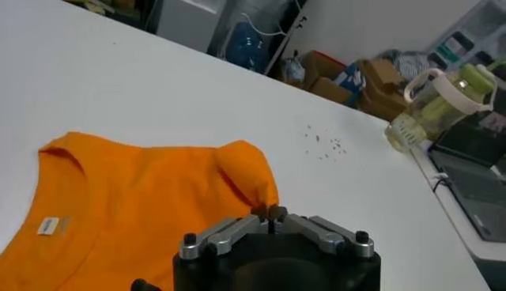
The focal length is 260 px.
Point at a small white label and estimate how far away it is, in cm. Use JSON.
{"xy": [50, 226], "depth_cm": 23.4}
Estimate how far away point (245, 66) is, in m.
1.650
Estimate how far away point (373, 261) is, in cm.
15.2
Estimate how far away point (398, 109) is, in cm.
201.3
